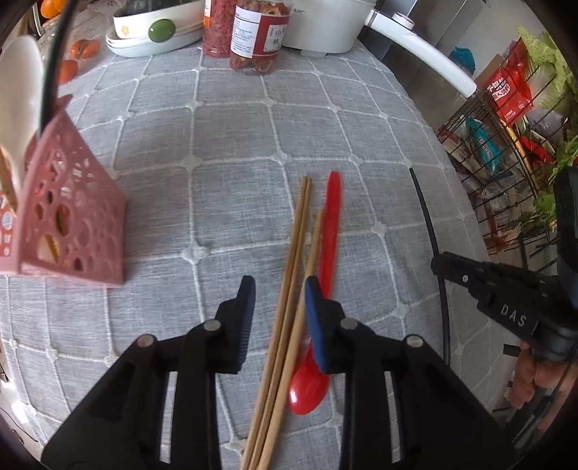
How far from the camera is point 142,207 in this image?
0.137m

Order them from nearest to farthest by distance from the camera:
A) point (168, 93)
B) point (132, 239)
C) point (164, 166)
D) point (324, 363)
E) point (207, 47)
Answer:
1. point (324, 363)
2. point (132, 239)
3. point (164, 166)
4. point (168, 93)
5. point (207, 47)

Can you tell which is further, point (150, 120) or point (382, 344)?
point (150, 120)

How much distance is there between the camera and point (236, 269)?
0.139 meters

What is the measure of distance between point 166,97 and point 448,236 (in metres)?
0.327

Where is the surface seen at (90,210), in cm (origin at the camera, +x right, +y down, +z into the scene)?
(-10.0, -0.9, 8.6)

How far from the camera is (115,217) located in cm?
11.8

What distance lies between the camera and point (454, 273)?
0.422 feet

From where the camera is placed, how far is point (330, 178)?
0.178 metres

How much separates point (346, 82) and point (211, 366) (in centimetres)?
31.6

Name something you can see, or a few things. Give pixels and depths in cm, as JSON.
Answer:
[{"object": "red spoon", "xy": [327, 253], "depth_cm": 15.2}, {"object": "tablecloth", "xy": [235, 144], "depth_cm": 17.0}]

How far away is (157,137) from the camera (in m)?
0.157

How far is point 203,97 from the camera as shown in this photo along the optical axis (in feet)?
0.595

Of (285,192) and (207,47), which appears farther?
(207,47)

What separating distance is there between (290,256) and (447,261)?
0.127 metres

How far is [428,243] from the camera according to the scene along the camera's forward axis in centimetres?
18.0

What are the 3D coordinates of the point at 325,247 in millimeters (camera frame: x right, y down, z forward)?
(32, 14, 153)

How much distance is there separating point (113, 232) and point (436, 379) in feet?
0.585
